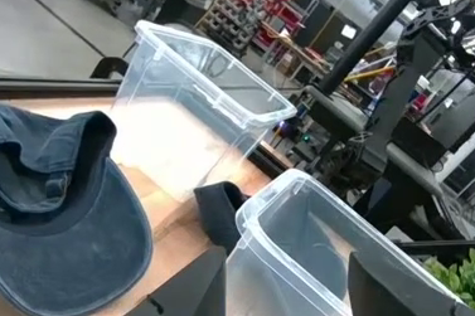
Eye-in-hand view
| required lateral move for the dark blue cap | left |
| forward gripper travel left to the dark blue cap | 10.0 inches |
